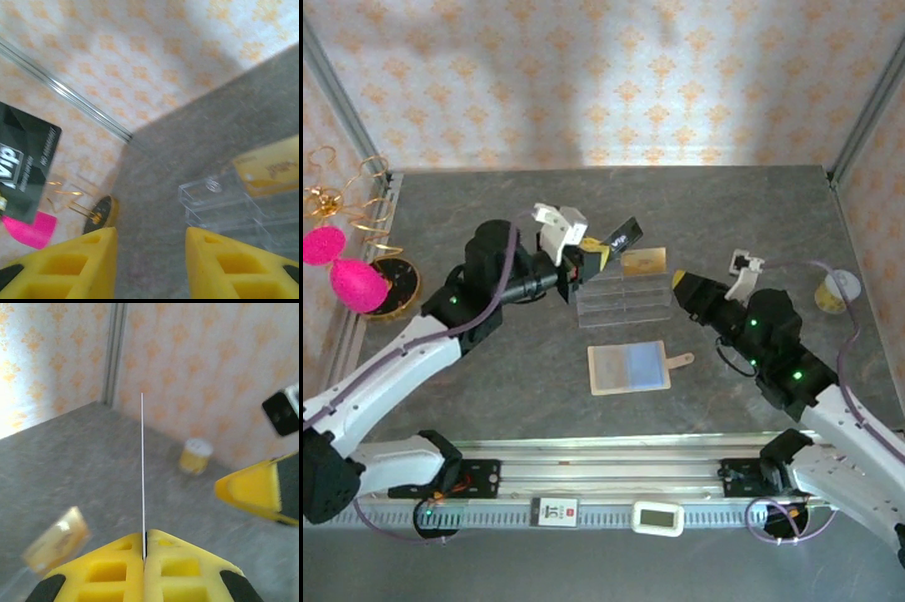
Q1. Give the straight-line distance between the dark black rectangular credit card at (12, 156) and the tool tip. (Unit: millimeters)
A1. The dark black rectangular credit card at (12, 156) is 113 mm away.

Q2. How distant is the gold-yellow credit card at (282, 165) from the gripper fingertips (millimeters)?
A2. It's 227 mm.

